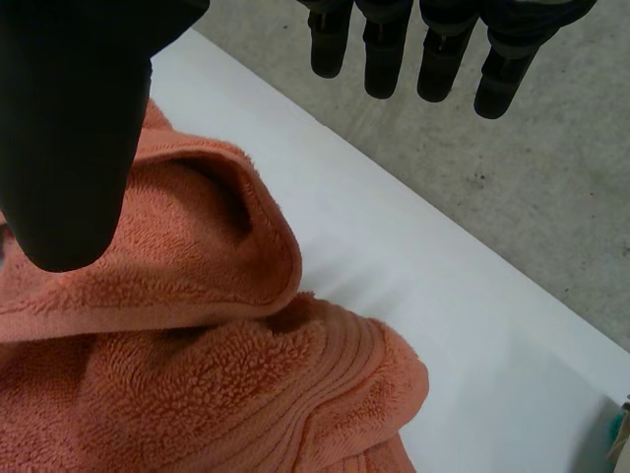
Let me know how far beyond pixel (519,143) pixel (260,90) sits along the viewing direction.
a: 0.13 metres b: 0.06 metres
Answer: a
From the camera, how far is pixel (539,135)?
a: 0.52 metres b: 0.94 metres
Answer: a
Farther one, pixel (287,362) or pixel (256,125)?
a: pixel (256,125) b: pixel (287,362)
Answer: a
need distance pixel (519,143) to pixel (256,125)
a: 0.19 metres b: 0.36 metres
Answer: b
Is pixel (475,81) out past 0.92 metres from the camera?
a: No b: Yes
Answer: a
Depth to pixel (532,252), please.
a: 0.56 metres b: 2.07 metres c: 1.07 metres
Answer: a
